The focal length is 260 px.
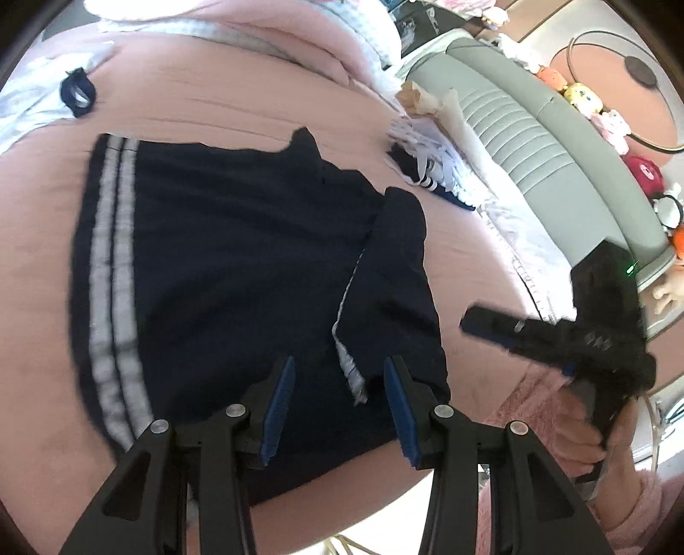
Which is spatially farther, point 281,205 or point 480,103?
point 480,103

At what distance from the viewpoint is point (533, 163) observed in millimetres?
705

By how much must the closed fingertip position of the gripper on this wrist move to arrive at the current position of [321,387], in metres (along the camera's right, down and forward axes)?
(-0.010, 0.022, 0.017)

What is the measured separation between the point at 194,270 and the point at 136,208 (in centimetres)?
6.7

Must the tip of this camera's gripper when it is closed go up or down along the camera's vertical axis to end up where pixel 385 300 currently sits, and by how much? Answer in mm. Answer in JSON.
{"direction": "up", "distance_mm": 28}

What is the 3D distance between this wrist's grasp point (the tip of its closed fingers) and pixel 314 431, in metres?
0.05

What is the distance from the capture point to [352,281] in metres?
0.19

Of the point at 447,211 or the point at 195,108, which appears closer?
the point at 195,108

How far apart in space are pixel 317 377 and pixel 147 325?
10.1cm

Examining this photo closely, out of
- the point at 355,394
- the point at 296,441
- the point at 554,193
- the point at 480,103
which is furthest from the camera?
the point at 480,103

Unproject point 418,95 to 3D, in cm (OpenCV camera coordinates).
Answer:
(13.4, -32.9, 34.2)

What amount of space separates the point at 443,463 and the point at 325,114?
0.47 metres

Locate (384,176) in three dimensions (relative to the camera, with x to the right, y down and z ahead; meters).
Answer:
(0.066, -0.165, 0.351)

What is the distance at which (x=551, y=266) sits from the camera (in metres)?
0.51

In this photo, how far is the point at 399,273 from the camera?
200mm

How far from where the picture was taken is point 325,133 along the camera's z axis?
12.95 inches

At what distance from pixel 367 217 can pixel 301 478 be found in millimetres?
227

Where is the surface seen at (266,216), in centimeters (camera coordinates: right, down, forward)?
(-5.4, -5.6, 18.9)

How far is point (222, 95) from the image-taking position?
258 mm

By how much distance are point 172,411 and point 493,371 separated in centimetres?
31.8

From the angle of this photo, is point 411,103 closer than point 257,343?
No

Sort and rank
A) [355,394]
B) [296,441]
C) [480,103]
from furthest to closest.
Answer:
[480,103], [355,394], [296,441]

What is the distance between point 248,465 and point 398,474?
0.13 meters

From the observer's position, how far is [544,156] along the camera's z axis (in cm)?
66.9

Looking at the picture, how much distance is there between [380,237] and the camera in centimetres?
22.7

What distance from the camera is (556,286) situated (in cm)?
48.7

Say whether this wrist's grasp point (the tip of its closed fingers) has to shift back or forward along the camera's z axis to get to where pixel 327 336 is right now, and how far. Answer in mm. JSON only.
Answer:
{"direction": "forward", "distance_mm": 37}
